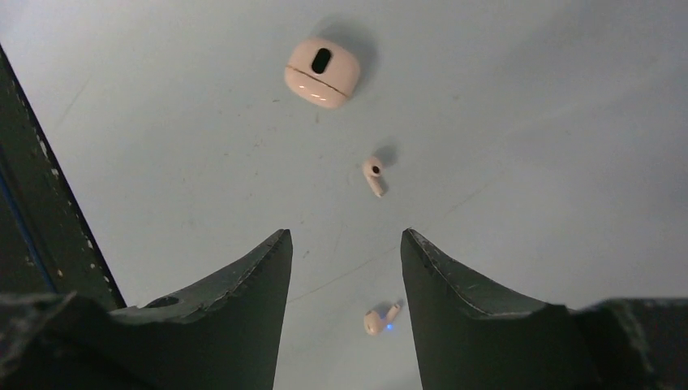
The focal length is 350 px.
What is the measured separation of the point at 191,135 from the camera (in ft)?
0.984

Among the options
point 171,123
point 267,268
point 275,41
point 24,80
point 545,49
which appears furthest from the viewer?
point 24,80

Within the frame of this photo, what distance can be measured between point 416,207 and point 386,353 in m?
0.122

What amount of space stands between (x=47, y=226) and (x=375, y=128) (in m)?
0.325

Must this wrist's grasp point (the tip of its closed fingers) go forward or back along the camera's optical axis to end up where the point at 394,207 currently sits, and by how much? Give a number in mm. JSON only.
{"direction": "forward", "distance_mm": 123}

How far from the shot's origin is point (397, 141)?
0.882ft

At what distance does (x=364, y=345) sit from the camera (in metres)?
0.285

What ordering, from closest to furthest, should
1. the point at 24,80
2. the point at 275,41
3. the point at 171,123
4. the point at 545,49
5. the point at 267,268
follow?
the point at 267,268 < the point at 545,49 < the point at 275,41 < the point at 171,123 < the point at 24,80

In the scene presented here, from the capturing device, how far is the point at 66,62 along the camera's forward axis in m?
0.318

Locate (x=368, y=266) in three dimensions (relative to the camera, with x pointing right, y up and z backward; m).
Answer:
(0.018, -0.056, -0.280)

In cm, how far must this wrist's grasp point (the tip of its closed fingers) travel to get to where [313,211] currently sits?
13.8

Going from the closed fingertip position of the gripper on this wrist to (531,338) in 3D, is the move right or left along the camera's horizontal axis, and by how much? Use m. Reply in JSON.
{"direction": "right", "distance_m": 0.026}

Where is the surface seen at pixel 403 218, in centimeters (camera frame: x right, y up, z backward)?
(4.4, -1.7, -27.2)

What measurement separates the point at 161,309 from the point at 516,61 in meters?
0.269

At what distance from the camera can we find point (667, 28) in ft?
0.760

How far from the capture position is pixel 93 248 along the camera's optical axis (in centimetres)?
32.7

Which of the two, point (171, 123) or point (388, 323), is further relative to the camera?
point (171, 123)

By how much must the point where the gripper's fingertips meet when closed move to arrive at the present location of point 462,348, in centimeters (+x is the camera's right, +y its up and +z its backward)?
(2.4, -1.4, 7.9)

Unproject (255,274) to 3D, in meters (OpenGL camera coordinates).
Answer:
(-0.024, -0.021, -0.094)

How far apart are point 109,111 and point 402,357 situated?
334 millimetres

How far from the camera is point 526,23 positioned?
0.809 ft

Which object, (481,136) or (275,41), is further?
(275,41)

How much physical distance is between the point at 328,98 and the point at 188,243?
178 millimetres

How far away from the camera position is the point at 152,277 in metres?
0.317

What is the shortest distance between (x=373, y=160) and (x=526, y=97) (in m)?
0.119

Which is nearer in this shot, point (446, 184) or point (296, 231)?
point (446, 184)

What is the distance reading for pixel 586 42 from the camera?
0.789 ft
